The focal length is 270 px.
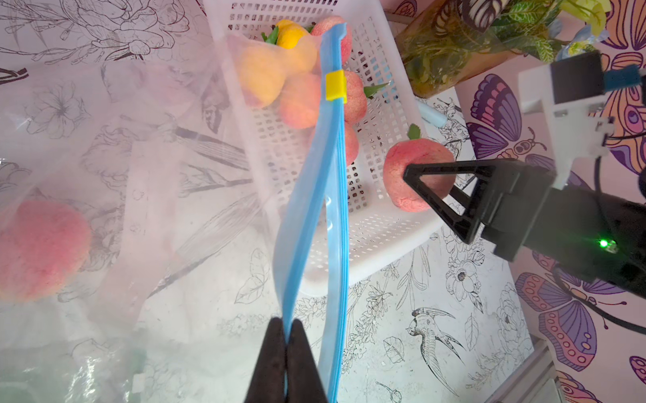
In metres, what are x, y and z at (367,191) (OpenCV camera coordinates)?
(0.070, -0.017, 0.459)

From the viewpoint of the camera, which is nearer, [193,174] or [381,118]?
[193,174]

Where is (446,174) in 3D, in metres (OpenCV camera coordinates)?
(0.109, -0.024, 0.260)

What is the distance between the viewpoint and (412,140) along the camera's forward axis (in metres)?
0.309

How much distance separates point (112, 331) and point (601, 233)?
1.356 ft

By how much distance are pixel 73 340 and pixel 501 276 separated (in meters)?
0.720

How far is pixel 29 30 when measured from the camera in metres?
0.234

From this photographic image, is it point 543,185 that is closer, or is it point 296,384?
point 296,384

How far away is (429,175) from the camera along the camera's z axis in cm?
27.5

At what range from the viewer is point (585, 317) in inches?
24.18

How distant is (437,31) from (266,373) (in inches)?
22.62

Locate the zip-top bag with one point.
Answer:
(308,213)

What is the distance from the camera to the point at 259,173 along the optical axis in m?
0.249

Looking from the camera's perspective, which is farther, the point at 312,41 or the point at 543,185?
the point at 312,41

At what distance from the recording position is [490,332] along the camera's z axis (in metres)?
0.579

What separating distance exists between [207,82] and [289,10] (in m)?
0.150

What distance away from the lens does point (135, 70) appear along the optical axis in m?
0.288

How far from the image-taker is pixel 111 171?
26.3 centimetres
